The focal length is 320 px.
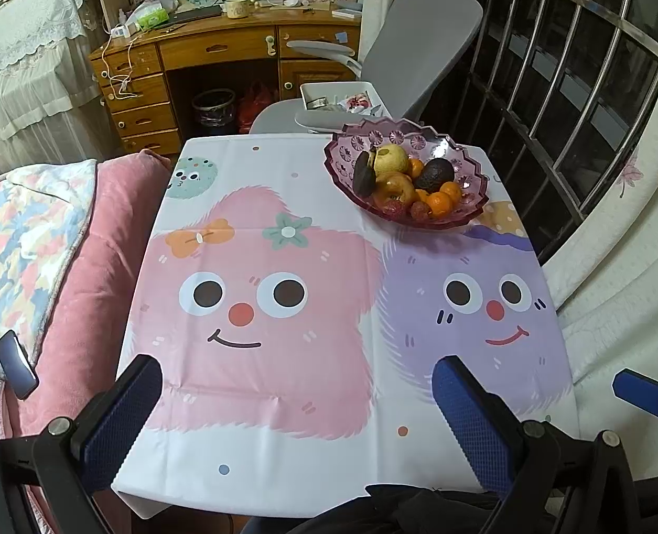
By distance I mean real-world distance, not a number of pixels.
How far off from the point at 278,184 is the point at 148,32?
1.183 metres

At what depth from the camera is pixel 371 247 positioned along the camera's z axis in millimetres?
487

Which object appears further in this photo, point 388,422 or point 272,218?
point 272,218

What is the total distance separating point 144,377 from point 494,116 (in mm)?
966

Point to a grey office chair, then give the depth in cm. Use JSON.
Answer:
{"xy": [421, 47], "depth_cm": 66.4}

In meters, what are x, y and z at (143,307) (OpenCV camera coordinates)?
(-0.263, 0.059, 0.404)

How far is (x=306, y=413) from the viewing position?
13.88 inches

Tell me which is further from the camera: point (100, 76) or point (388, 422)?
point (100, 76)

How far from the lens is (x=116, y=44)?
0.924m

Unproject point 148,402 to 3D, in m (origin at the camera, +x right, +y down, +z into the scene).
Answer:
(-0.061, 0.047, 0.092)

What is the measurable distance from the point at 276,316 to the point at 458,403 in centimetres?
34.2

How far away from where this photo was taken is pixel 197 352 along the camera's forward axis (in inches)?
14.97

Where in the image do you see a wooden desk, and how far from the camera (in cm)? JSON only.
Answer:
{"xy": [211, 47], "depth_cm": 102.1}

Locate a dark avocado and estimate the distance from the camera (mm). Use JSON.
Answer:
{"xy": [433, 174], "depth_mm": 507}

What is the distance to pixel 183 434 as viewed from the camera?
1.054ft

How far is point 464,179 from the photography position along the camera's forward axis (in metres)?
0.526

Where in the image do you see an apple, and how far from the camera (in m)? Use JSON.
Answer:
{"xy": [395, 188], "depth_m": 0.454}

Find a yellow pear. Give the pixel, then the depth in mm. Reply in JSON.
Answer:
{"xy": [390, 157], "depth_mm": 510}

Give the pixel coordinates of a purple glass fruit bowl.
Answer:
[465,150]

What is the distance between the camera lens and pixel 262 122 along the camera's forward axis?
99.3 cm

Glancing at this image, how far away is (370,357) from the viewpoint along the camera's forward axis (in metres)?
0.396

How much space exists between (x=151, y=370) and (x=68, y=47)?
1645 millimetres

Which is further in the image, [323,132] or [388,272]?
[323,132]
